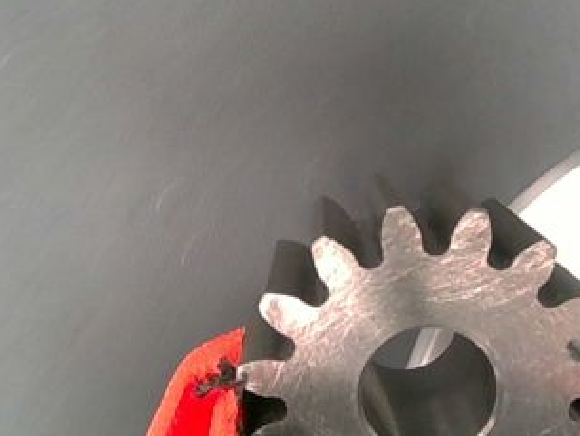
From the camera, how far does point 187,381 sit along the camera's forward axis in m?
0.084

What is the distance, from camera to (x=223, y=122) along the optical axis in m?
0.133

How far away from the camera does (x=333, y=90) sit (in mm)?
132

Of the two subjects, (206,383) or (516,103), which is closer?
(206,383)

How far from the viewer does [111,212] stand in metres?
0.135

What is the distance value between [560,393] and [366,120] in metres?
0.067

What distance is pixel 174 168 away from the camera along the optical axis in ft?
0.439

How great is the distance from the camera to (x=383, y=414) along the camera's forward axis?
0.086 m

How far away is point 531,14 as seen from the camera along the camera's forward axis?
130 millimetres

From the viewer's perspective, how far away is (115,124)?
0.132 metres

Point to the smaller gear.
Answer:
(428, 391)

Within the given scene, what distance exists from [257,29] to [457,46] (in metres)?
0.036

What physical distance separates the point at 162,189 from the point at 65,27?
32 millimetres

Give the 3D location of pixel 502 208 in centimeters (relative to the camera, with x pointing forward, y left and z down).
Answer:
(8.7, -2.5, -0.1)

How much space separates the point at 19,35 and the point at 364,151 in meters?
0.063

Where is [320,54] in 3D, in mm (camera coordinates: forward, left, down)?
(130, -5, -29)

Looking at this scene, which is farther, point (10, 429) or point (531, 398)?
point (10, 429)
